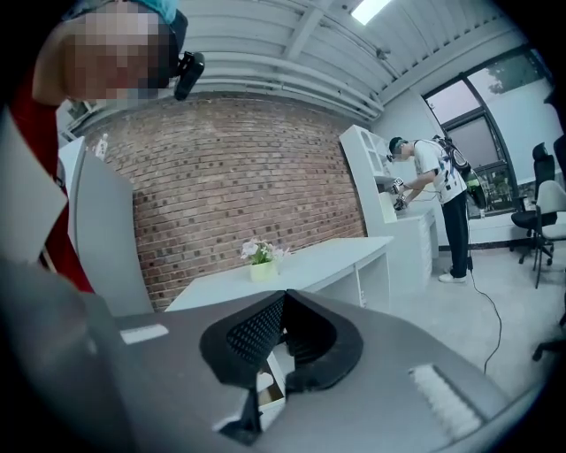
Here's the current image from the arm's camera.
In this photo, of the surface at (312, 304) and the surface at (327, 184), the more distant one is the surface at (327, 184).
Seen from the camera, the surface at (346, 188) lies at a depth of 1.41 m.
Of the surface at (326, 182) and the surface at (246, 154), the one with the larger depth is the surface at (326, 182).
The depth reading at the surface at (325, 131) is 1.42 m.
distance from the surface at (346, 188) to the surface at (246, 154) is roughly 1.11 m
